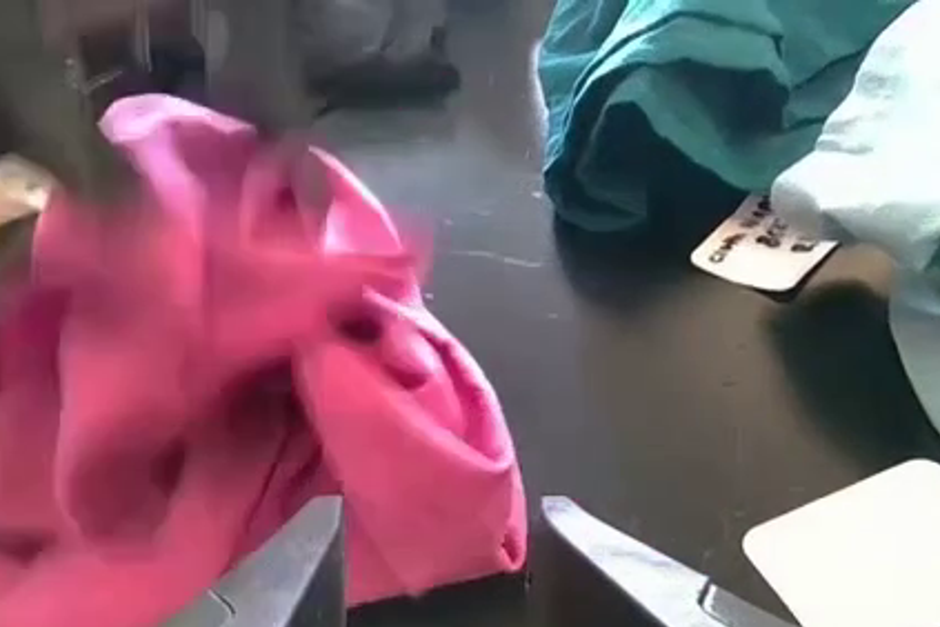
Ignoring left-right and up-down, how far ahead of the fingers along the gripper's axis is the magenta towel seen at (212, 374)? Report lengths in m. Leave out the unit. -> 0.063
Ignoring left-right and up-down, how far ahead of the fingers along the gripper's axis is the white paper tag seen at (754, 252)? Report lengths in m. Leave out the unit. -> 0.143
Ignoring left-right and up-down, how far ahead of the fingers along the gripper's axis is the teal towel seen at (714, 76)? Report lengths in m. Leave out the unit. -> 0.165
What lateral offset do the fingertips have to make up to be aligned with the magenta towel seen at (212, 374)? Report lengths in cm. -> 4.8 to the left
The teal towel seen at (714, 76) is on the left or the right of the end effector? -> right
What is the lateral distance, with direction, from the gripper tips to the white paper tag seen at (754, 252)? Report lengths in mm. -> 115 to the right
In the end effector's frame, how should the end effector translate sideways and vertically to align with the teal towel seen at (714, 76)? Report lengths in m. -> 0.103 to the right and 0.073 up
